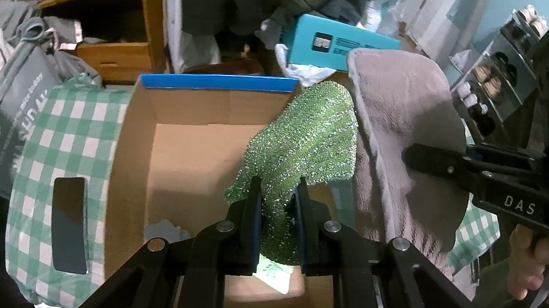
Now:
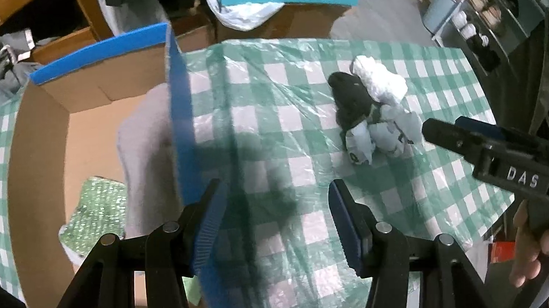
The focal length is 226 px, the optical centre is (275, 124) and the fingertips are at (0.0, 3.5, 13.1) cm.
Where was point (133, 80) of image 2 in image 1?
[239, 112]
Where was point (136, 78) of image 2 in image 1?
[243, 110]
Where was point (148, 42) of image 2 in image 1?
[277, 88]
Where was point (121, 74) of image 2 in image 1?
[235, 105]
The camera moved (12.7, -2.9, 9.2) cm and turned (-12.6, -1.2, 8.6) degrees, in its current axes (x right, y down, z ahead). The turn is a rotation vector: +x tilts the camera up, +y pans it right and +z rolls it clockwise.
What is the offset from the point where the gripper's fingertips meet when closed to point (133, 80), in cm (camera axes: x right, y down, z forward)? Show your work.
In image 1: (239, 112)
Lens distortion: too large to triangulate
Estimated depth ≈ 24.2 cm
Right of the camera ≈ -18.2 cm
Down from the camera ≈ -5.6 cm
From the fingertips = (right, down, depth) - fingertips = (-18.2, -5.6, 24.2) - (0.0, 3.5, 13.1) = (-18.2, -9.1, 11.1) cm
If I closed now, would that point be between the fingertips? no
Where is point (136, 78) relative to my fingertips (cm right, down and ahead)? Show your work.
In image 1: (243, 110)
Lens distortion: too large to triangulate
Estimated depth ≈ 24.0 cm
Right of the camera ≈ -17.6 cm
Down from the camera ≈ -5.9 cm
From the fingertips = (right, down, depth) - fingertips = (-17.6, -5.9, 24.0) - (0.0, 3.5, 13.1) = (-17.6, -9.4, 10.9) cm
If I closed now, would that point be between the fingertips? no
